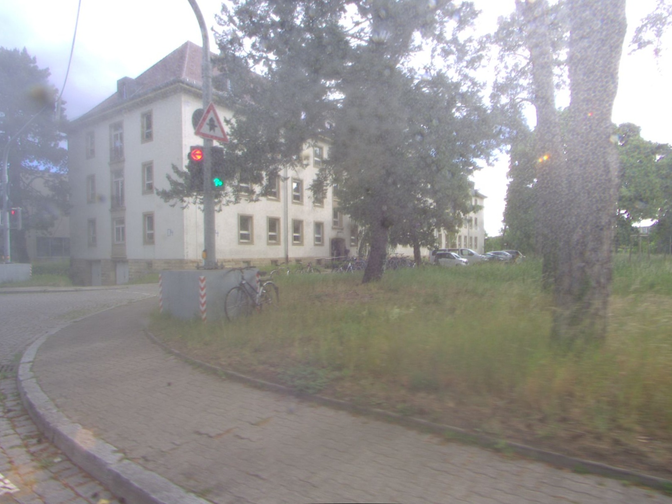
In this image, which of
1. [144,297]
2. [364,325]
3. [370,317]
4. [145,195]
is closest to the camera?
[364,325]

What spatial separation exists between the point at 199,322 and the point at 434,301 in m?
5.54

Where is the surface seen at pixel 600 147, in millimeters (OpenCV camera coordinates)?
(2690, -1020, 4114)

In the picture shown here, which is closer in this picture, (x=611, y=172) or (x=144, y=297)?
(x=611, y=172)

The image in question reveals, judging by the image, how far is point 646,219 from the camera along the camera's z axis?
702 inches

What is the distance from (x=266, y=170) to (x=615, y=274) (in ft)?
37.9

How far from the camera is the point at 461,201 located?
27.5 metres

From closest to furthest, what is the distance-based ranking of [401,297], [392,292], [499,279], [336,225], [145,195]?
[401,297] < [392,292] < [499,279] < [145,195] < [336,225]

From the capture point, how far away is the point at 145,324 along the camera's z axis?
331 inches

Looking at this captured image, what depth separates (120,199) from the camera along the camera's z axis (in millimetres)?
33661

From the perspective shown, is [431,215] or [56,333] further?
[431,215]

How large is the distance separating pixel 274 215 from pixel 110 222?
12800 millimetres

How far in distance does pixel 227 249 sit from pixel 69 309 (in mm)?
18916

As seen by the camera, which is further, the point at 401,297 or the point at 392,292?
the point at 392,292

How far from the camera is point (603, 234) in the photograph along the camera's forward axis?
13.5 feet

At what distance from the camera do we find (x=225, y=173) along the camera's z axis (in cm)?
852

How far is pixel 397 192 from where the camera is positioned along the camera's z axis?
40.2 ft

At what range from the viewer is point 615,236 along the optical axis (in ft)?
13.7

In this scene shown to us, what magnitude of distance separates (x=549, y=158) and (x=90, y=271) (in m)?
37.8

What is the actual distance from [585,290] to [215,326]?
18.1ft

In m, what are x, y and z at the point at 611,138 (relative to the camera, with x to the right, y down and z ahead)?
(2.81, -1.11, 4.12)

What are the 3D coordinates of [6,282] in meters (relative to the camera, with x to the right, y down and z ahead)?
(-15.13, 1.36, 19.58)

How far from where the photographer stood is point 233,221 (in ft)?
101
